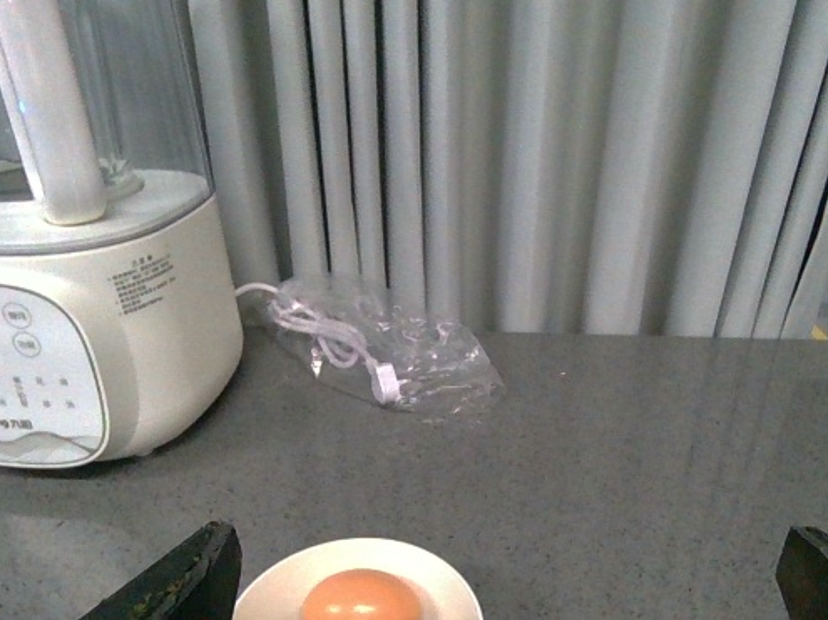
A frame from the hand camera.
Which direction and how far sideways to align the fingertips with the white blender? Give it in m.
Left 0.226 m
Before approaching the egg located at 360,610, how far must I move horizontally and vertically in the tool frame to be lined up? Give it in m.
Left 0.048 m; down 0.177 m
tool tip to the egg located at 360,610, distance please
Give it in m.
0.234 m
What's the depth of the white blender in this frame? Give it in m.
0.392 m
